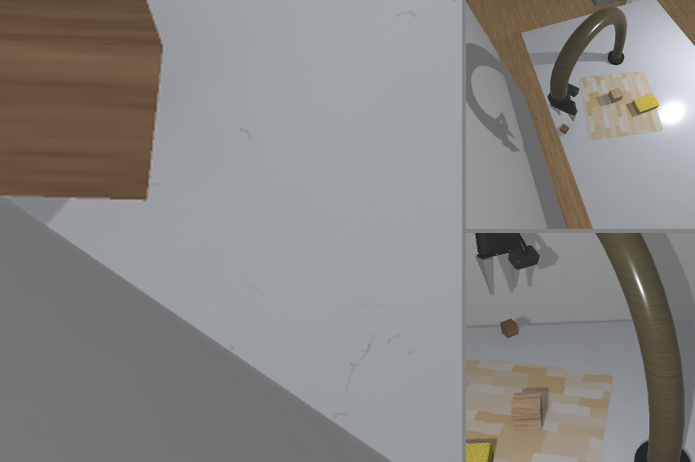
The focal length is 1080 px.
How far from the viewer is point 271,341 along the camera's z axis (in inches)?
10.62

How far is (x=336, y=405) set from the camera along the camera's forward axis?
28.4 cm

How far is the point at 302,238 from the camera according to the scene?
25.6 cm

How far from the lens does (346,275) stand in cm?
26.4
